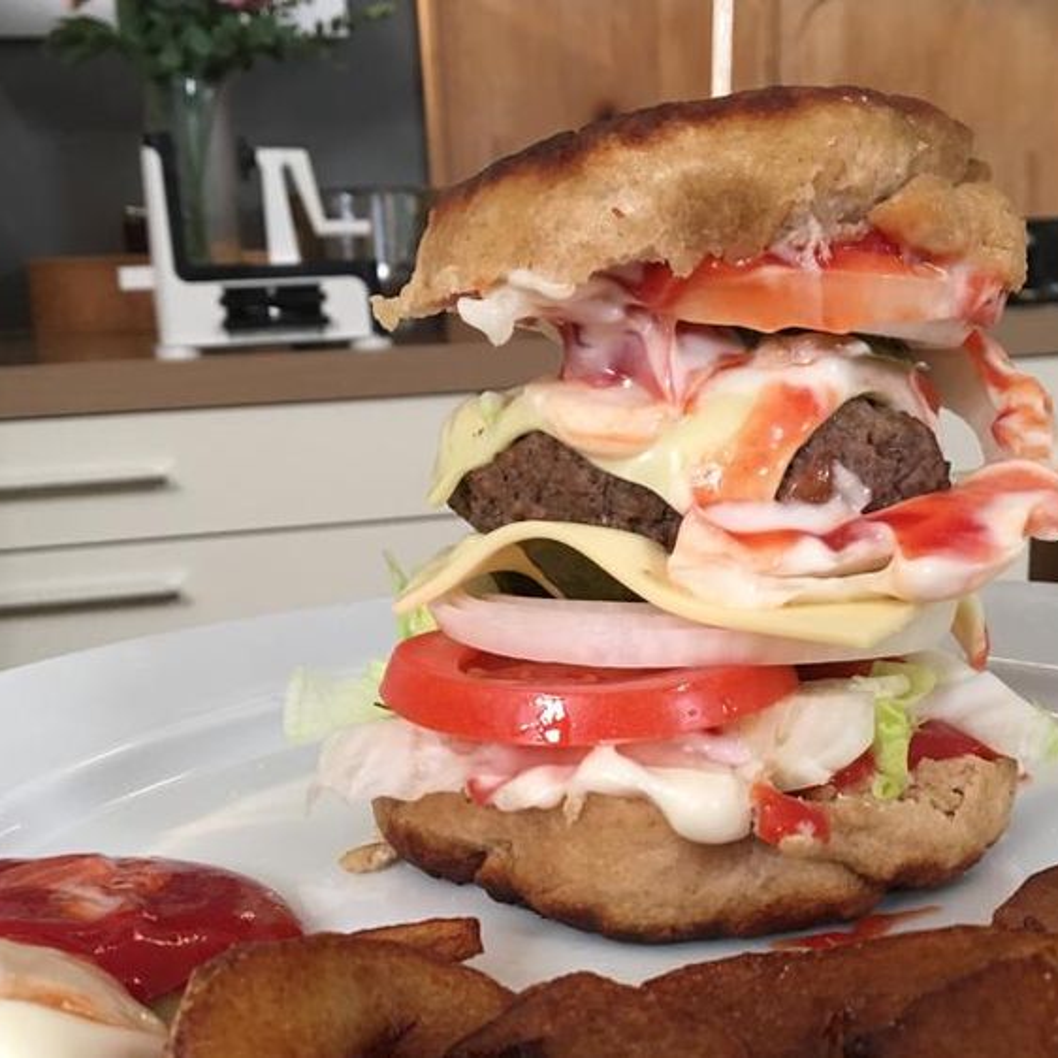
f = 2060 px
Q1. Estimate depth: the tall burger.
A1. ~36.0 cm

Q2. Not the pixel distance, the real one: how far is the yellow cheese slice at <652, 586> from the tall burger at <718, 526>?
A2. ~1.6 cm

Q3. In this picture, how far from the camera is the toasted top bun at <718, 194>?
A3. ~35.4 cm

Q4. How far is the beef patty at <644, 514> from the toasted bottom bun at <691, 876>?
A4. ~6.6 cm

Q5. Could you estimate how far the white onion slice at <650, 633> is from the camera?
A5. ~36.2 cm

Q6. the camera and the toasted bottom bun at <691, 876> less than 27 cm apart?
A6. no

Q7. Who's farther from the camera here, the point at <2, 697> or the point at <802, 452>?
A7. the point at <2, 697>

